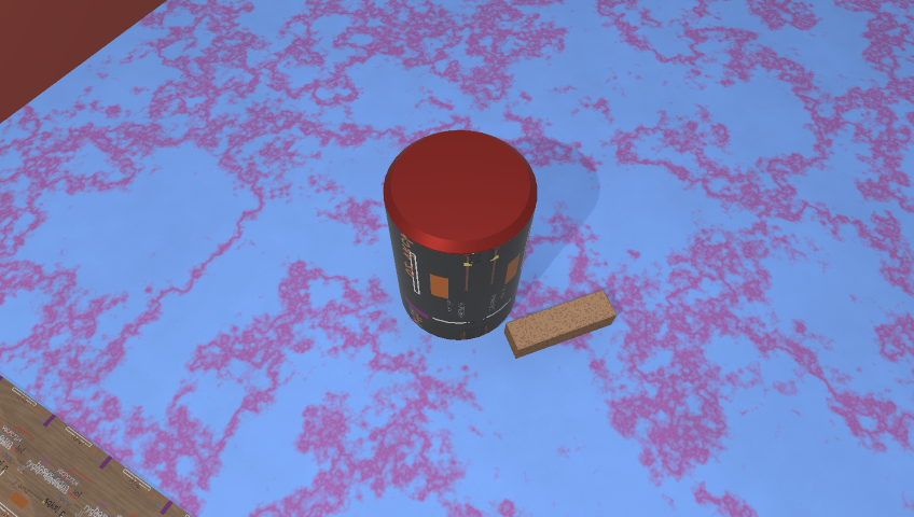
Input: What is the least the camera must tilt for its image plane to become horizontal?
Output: 30 deg.
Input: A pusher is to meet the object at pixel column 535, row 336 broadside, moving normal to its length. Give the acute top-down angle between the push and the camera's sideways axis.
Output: 69 deg.
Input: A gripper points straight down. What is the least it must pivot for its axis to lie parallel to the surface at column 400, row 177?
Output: 90 deg.
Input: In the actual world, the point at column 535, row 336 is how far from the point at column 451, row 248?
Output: 4 inches.
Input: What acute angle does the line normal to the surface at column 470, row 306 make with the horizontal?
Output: 0 deg.
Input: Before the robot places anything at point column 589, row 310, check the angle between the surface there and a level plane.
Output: 0 deg.
